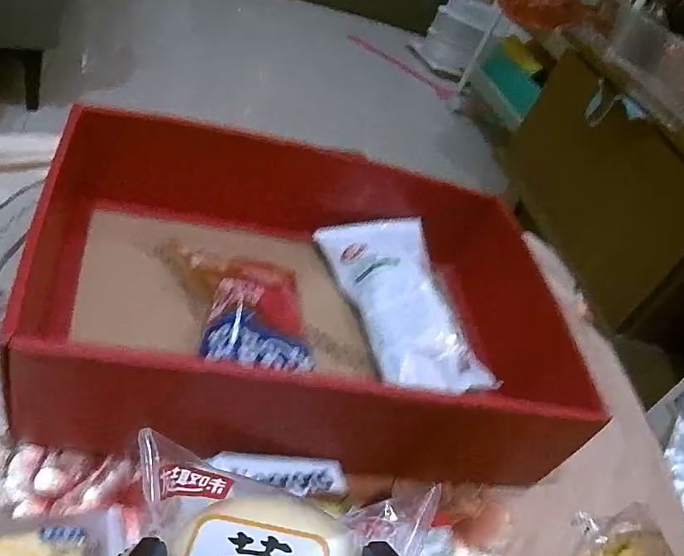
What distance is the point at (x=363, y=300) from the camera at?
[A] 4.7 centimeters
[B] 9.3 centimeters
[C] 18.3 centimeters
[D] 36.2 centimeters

D

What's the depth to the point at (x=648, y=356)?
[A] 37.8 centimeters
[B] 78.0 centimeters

B

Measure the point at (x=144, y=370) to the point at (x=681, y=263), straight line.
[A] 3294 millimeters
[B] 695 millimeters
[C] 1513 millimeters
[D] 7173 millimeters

B

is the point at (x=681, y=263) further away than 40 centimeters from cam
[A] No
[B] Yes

B

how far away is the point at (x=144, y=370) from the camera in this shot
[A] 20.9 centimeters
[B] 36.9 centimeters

A

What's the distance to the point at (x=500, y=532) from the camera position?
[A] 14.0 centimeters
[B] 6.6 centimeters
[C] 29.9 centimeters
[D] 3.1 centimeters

C

